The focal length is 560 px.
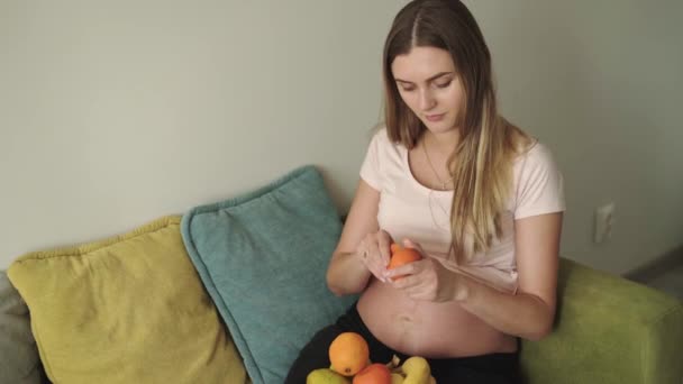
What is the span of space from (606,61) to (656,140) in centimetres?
48

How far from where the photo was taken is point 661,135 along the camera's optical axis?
2172 millimetres

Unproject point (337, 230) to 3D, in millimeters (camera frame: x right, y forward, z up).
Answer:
(-10, 1393, -96)

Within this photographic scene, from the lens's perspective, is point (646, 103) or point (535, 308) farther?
point (646, 103)

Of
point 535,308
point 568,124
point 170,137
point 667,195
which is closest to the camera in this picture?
point 535,308

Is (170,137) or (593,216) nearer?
(170,137)

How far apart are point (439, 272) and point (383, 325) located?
276mm

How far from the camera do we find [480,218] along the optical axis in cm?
107

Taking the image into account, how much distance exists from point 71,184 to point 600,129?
5.59 feet

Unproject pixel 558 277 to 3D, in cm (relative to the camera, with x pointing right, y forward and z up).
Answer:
(45, 118, -18)

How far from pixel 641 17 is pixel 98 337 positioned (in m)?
1.93

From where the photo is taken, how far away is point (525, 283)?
108 cm

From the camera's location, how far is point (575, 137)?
6.39 ft

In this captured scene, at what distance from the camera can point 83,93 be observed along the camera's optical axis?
3.67 feet

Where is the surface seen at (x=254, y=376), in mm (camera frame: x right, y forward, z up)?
(-186, 1204, -394)

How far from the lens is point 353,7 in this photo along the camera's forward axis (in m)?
1.41

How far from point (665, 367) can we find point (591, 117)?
1.13 meters

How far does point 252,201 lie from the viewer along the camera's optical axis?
1.32 m

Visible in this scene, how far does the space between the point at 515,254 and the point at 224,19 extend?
79cm

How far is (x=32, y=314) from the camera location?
1.05 metres

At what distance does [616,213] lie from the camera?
2174 millimetres

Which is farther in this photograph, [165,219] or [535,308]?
[165,219]

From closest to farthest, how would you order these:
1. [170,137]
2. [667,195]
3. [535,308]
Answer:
[535,308] → [170,137] → [667,195]
